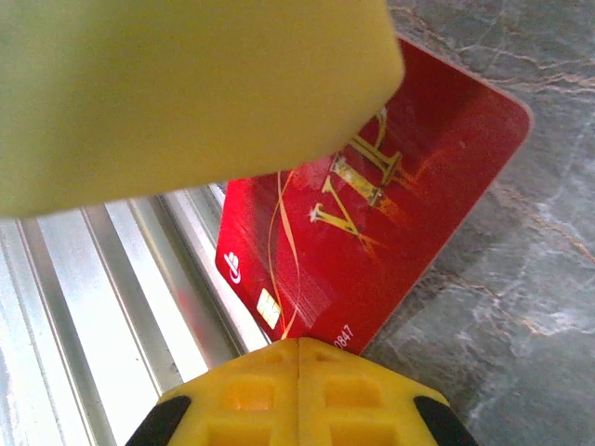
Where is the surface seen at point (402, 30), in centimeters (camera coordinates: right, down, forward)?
(2.6, -5.0, 9.4)

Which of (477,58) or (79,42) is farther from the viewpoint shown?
(477,58)

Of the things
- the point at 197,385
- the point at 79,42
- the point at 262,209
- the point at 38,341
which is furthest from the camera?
the point at 38,341

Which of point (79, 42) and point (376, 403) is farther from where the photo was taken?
point (376, 403)

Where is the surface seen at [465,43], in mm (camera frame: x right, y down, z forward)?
(40, -43, 88)

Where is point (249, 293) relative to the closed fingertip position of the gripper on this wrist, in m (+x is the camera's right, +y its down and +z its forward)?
(-0.014, -0.015, 0.005)

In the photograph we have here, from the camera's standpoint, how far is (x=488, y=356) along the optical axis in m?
0.076

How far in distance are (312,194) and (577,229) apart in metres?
0.055

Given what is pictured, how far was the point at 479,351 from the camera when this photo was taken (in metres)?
0.076

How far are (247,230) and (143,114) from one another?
2.70 inches

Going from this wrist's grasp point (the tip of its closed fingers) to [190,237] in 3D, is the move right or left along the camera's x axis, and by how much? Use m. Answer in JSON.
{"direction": "left", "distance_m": 0.034}

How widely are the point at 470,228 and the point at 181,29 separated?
0.245ft

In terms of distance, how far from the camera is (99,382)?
0.365ft

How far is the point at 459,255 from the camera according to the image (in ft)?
0.265

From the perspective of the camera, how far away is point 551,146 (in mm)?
78

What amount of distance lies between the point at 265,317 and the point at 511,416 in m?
0.059

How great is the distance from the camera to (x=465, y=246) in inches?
3.18

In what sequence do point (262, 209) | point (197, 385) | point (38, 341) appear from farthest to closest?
point (38, 341), point (262, 209), point (197, 385)

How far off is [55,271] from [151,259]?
0.043 metres

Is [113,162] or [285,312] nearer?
[113,162]

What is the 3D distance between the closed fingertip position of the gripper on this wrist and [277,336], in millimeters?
8

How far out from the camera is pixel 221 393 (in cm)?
6.8

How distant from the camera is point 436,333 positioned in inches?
3.15

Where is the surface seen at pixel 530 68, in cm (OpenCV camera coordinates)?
(5.2, -3.4, 8.2)

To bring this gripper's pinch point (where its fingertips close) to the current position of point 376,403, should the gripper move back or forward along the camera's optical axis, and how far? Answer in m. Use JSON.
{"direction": "back", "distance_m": 0.025}

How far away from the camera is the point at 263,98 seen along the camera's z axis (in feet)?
0.100

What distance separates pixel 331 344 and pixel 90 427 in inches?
3.26
